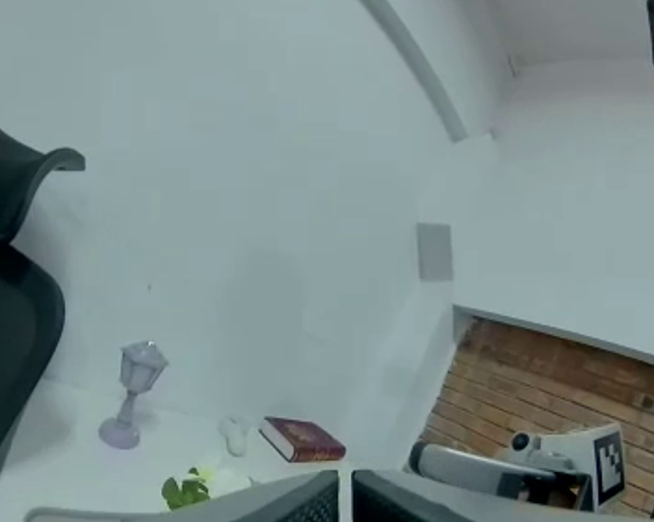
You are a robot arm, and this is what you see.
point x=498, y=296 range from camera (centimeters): 89.5
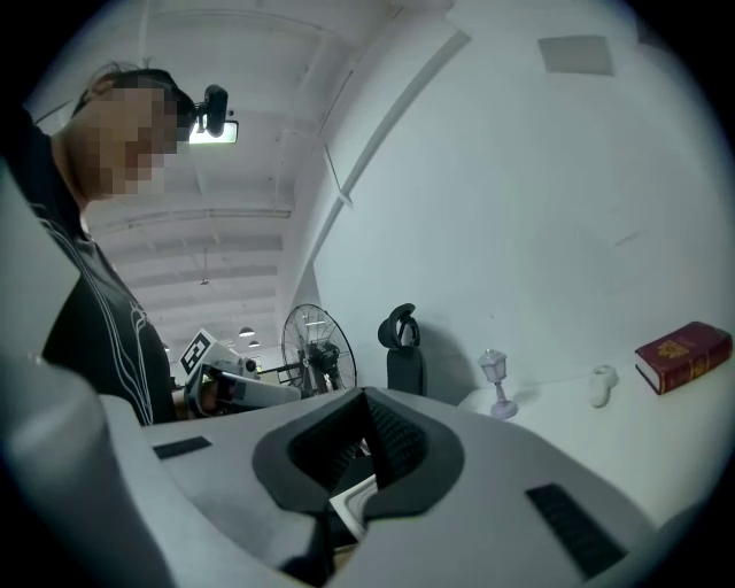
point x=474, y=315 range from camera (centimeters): 54.7
